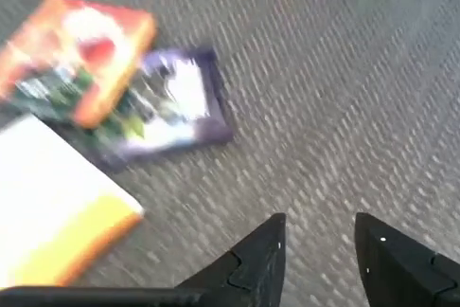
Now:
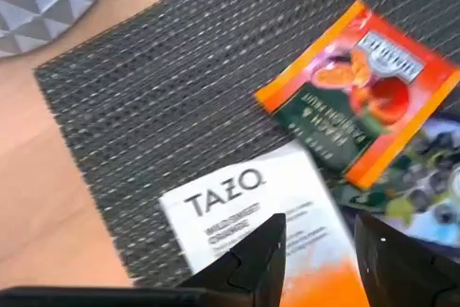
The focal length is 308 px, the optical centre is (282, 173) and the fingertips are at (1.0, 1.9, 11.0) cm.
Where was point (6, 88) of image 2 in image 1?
out of view
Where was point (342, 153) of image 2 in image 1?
[66, 106]
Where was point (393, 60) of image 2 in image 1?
[87, 20]
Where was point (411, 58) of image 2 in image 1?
[101, 15]
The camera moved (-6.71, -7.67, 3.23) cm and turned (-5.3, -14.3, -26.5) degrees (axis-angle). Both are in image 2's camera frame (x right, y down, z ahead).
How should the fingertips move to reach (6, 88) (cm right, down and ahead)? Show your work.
Same point in image 1: out of view, so can't triangulate
Depth: about 14.7 cm
Right of the camera: about -13.4 cm
Down from the camera: about -4.1 cm
From the fingertips = (right, down, depth) - fingertips = (-13.4, -4.1, 14.7) - (1.0, 1.9, 11.0) = (-14.4, -6.0, 3.7) cm
Between the fingers? no
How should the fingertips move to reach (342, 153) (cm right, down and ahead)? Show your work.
Same point in image 1: (66, 106)
Lens distortion: small
Corrected for the turn = (66, 106) rotated by (5.3, 14.3, 26.5) degrees = (210, 19)
Disparity in y = 19 - 153 = -134 px
Pixels from centre = 19 - 173 = -154 px
Depth = (focal length * move down - pixels from centre * move ahead) / disparity = (308 * (-7.67) - (-154) * 3.23) / (-134) = (-2362.36 - (-497.42)) / (-134) = -1864.94 / (-134) = 13.9 cm
Right of the camera = (x - centre x) * depth / focal length = (342 - 282) * 13.9 / 308 = 2.7 cm
Down from the camera = (y - centre y) * depth / focal length = (153 - 173) * 13.9 / 308 = -0.9 cm
From the fingertips = (right, down, depth) - fingertips = (2.7, -0.9, 13.9) - (1.0, 1.9, 11.0) = (1.7, -2.8, 2.9) cm
Between the fingers? no
